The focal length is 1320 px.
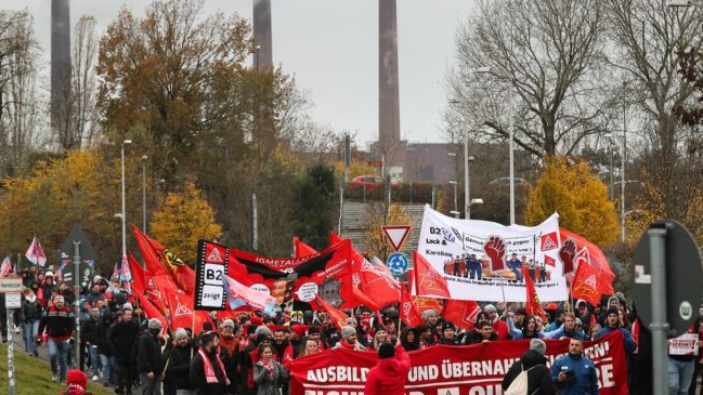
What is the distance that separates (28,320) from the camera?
31560 mm

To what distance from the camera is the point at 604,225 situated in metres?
58.1

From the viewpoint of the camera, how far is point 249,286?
80.2ft

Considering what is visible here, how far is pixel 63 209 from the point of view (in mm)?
64883

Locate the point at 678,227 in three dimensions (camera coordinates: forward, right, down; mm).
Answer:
(8102, 1982, 183)

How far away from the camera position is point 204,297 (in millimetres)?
21773

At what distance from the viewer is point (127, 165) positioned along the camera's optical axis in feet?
218

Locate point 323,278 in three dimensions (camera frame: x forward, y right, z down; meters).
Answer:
(24.29, -0.52, 1.49)

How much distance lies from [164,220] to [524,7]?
19710 millimetres

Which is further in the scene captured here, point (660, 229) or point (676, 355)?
point (676, 355)

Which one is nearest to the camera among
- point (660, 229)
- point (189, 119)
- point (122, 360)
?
point (660, 229)

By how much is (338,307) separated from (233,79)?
45199 mm

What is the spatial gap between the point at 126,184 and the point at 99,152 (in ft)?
8.55

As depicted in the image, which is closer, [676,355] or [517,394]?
[517,394]

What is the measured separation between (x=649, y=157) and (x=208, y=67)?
91.8 ft

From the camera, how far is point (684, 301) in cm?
791

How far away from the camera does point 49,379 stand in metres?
24.6

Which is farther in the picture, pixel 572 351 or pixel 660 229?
pixel 572 351

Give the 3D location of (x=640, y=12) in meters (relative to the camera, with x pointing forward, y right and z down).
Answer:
(51.86, 11.25, -7.22)

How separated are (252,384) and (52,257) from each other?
49.3 metres

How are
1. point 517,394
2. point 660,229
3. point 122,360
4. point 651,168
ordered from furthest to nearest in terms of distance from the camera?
1. point 651,168
2. point 122,360
3. point 517,394
4. point 660,229

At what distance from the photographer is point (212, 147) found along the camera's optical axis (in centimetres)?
6775

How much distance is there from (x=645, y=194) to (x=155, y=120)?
83.3ft
